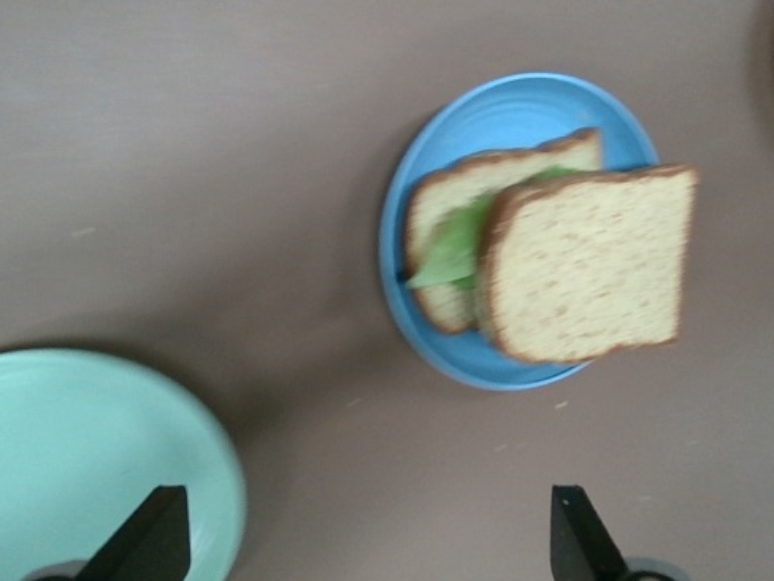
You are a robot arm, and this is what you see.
fingertip plane to the bread located at <581, 273> ... 19.7 centimetres
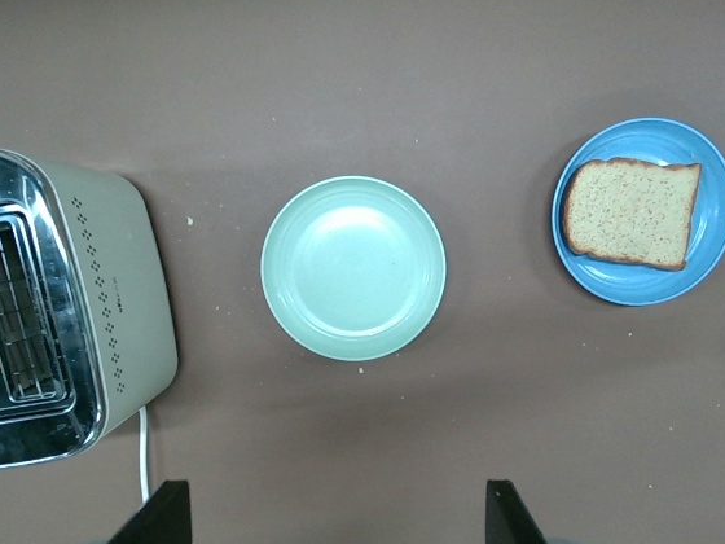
fingertip plane to the toaster ... 22.1 centimetres
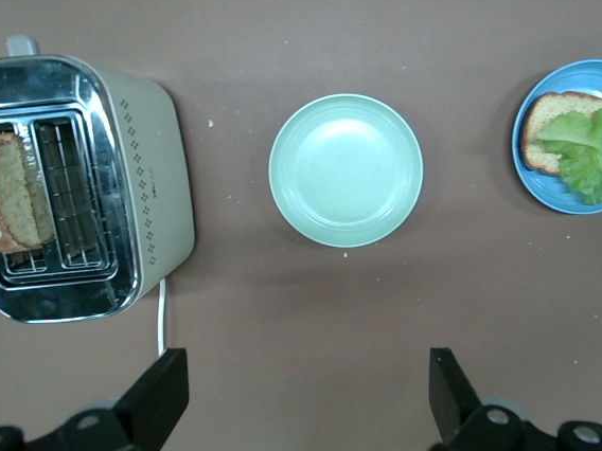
fingertip plane to the bread located at <22, 220> ... 19.7 centimetres
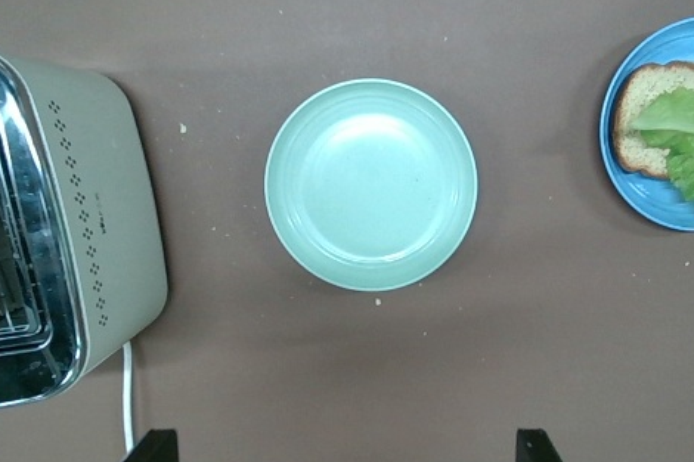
fingertip plane to the toaster ... 21.7 centimetres
